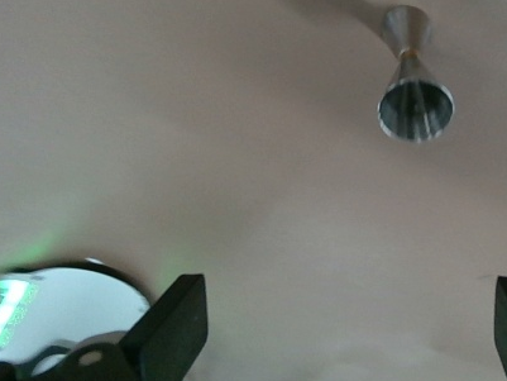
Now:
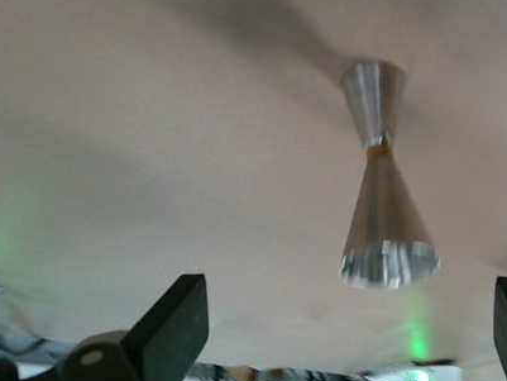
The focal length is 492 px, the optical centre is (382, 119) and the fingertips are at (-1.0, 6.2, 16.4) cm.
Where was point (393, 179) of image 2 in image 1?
[420, 69]
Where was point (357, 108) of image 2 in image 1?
[391, 39]
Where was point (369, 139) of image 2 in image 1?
[400, 51]
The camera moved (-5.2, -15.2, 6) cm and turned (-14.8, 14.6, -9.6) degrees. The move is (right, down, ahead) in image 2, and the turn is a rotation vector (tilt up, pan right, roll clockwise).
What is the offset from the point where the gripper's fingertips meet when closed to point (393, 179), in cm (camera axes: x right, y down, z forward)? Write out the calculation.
In image 1: (420, 69)
Lens distortion: small
Corrected for the turn = (420, 69) rotated by (14.8, -14.6, 9.6) degrees = (312, -71)
Disparity in y = -71 − 179 = -250 px
Pixels from centre = -71 − 119 = -190 px
Depth = (focal length × move down − pixels from centre × move ahead) ÷ disparity = (492 × (-15.2) − (-190) × 6) ÷ (-250) = (-7478.4 − (-1140)) ÷ (-250) = -6338.4 ÷ (-250) = 25.4 cm
Right of the camera = (x − centre x) × depth ÷ focal length = (393 − 382) × 25.4 ÷ 492 = 0.6 cm
Down from the camera = (y − centre y) × depth ÷ focal length = (179 − 119) × 25.4 ÷ 492 = 3.1 cm
Offset = (right, down, depth) − fingertips = (0.6, 3.1, 25.4) − (-1.0, 6.2, 16.4) = (1.6, -3.1, 9.0) cm
Between the fingers? no
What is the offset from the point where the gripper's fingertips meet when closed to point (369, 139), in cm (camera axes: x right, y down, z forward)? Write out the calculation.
In image 1: (400, 51)
Lens distortion: small
Corrected for the turn = (400, 51) rotated by (14.8, -14.6, 9.6) degrees = (293, -96)
Disparity in y = -96 − 139 = -235 px
Pixels from centre = -96 − 119 = -215 px
Depth = (focal length × move down − pixels from centre × move ahead) ÷ disparity = (492 × (-15.2) − (-215) × 6) ÷ (-235) = (-7478.4 − (-1290)) ÷ (-235) = -6188.4 ÷ (-235) = 26.3 cm
Right of the camera = (x − centre x) × depth ÷ focal length = (369 − 382) × 26.3 ÷ 492 = -0.7 cm
Down from the camera = (y − centre y) × depth ÷ focal length = (139 − 119) × 26.3 ÷ 492 = 1.1 cm
Offset = (right, down, depth) − fingertips = (-0.7, 1.1, 26.3) − (-1.0, 6.2, 16.4) = (0.3, -5.1, 9.9) cm
Between the fingers? no
